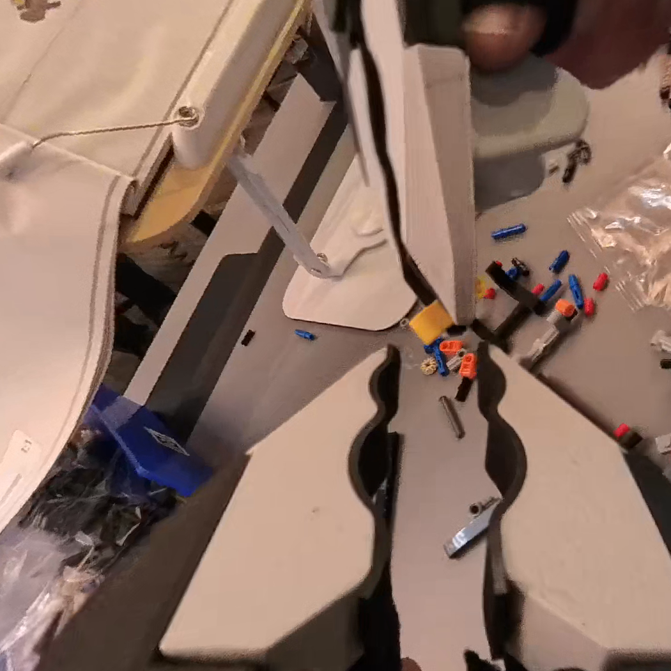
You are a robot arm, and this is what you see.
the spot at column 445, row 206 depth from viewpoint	130 millimetres
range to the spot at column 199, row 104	304 millimetres
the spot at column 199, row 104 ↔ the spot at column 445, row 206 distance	213 millimetres
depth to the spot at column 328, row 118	647 millimetres
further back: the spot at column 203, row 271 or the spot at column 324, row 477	the spot at column 203, row 271
